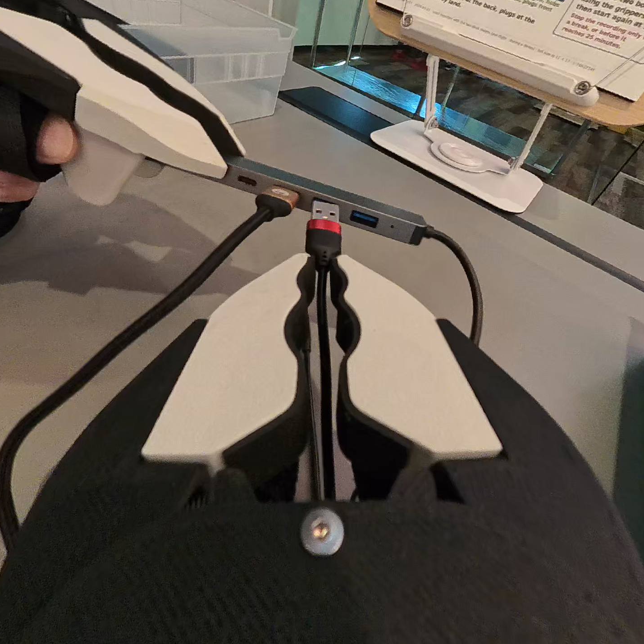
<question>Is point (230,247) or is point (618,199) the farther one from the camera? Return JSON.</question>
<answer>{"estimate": "point (618,199)"}</answer>
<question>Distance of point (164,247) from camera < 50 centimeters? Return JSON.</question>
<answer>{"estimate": true}</answer>
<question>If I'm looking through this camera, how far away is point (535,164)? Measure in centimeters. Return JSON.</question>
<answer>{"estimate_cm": 261.7}</answer>
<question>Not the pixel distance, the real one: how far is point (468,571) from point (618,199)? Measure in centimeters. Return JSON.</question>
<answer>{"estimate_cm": 356.1}</answer>
